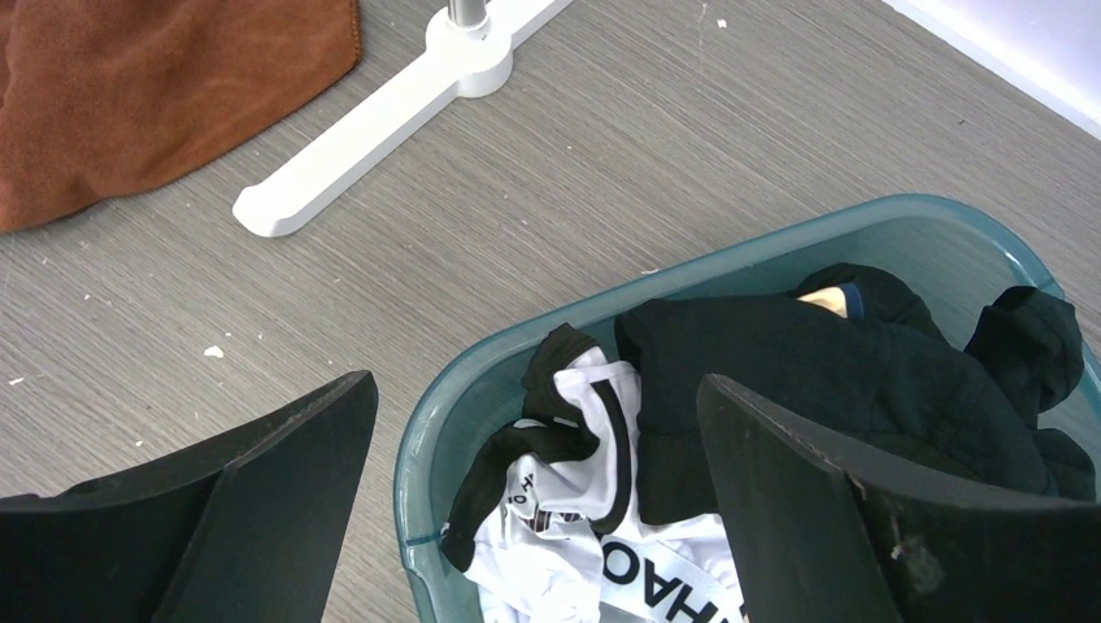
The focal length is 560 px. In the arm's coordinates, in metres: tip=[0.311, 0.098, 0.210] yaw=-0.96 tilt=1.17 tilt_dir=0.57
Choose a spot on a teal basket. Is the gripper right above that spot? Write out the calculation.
Teal basket: pixel (923, 236)
Where the gripper would land: (505, 431)
Gap right in the image: about 0.232 m
Gap up in the image: about 0.108 m
Image right, in the arm's axes = (cos(yaw), sin(yaw)) = (cos(-0.96), sin(-0.96)) = (0.574, -0.819)
Image up, in the arm's axes = (-sin(yaw), cos(yaw)) = (0.819, 0.574)
Move = gap right * image right + gap up * image up = 0.232 * (0.574, -0.819) + 0.108 * (0.819, 0.574) = (0.222, -0.128) m
Target = tip + move = (0.311, 0.098) + (0.222, -0.128) = (0.533, -0.030) m
Distance to move = sqrt(0.222^2 + (-0.128)^2) = 0.256 m
Lined up (within 0.02 m)? 0.256 >= 0.02, so no
